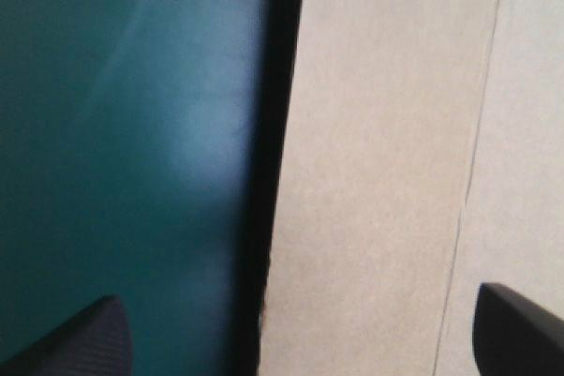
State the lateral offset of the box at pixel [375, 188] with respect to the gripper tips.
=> 0.035 m to the right
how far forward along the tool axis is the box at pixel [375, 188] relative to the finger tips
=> 0.096 m
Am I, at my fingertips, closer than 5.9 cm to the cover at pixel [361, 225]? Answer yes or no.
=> no
